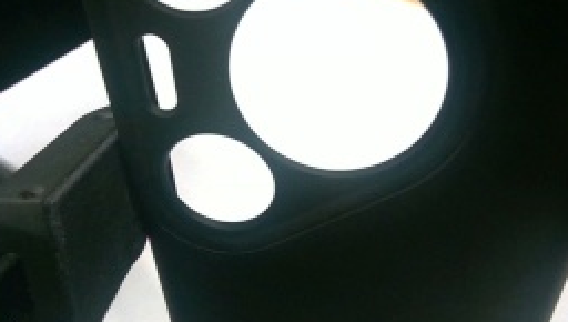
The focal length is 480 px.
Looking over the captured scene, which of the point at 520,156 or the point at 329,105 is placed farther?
the point at 329,105

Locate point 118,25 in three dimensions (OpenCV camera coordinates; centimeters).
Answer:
(-2.5, -2.0, 7.2)

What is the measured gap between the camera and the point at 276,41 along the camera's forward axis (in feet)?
1.533

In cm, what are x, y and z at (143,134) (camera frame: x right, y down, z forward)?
(-2.3, -0.4, 8.0)

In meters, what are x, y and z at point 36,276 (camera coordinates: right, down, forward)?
(-0.034, 0.016, 0.069)

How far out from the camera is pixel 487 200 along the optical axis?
0.251 ft

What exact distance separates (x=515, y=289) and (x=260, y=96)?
13.77 inches

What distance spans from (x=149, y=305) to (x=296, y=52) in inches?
9.96

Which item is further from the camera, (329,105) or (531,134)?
(329,105)

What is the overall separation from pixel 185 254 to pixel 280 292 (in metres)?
0.019

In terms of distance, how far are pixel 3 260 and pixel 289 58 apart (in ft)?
1.298

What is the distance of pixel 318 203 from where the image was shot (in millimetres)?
81

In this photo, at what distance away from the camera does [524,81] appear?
0.218ft

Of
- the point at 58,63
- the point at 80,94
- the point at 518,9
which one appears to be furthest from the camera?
the point at 58,63

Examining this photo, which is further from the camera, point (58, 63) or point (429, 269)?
point (58, 63)

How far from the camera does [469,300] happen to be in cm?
8.7

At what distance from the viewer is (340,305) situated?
0.090m

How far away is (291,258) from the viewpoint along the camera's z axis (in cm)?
8.6

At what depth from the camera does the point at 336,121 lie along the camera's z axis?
38.2cm

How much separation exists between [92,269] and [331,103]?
33.3cm

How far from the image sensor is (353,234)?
0.082 m

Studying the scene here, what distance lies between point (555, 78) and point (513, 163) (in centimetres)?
1.4

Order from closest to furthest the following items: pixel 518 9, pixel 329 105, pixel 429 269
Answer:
pixel 518 9, pixel 429 269, pixel 329 105
